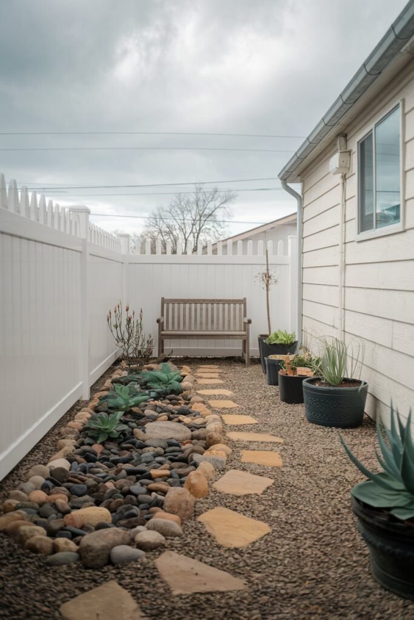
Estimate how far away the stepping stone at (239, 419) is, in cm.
431.6
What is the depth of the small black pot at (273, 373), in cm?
575.0
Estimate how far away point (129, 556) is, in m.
2.033
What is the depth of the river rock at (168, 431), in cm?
382.0
